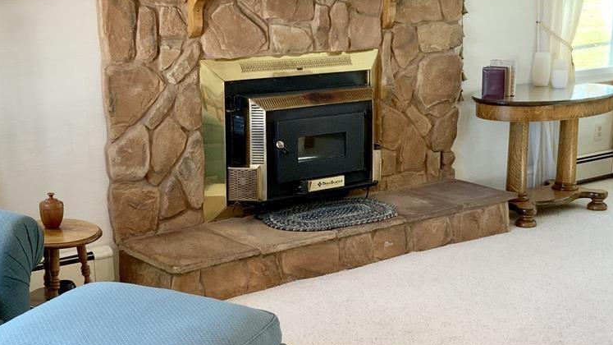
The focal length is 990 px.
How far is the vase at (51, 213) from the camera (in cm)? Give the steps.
Opposite edges: (51, 192), (51, 230)
Real size ≈ 14.6 cm
Size in pixels = 230 - 192 = 38 px
Distance from the camera = focal length * real size / size in pixels = 990 * 14.6 / 38 = 380.4 cm
